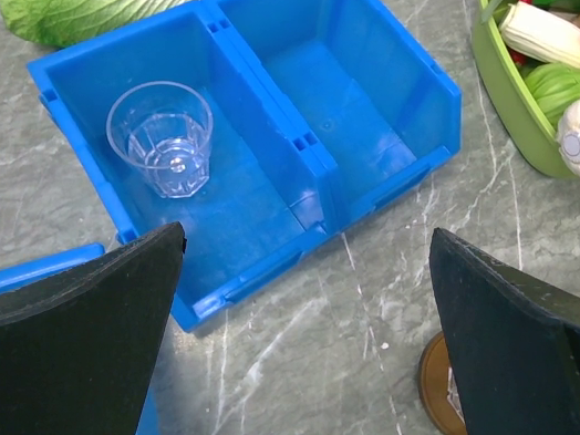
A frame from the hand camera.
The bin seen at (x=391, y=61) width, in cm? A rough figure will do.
I'd say 30 centimetres.
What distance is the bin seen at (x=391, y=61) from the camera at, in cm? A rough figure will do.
That's 44 centimetres.
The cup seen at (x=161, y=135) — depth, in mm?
It's 414 millimetres away.
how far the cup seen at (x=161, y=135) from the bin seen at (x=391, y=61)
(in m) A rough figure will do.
Around 0.24 metres.
